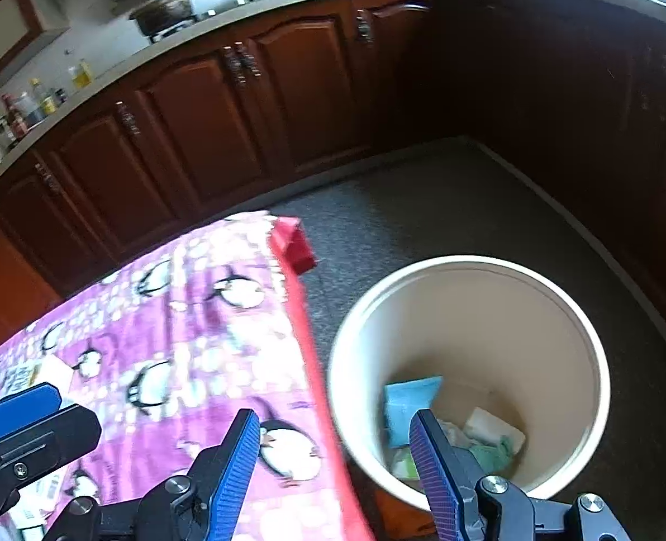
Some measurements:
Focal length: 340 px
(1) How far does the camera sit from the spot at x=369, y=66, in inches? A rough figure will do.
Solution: 43 in
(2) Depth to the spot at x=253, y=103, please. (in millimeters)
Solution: 1079 mm
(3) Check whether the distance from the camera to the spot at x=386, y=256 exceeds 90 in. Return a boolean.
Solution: false
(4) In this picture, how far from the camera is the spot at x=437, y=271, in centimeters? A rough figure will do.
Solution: 37 cm
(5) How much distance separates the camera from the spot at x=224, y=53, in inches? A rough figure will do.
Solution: 37 in
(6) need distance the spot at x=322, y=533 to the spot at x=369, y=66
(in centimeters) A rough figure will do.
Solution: 130 cm
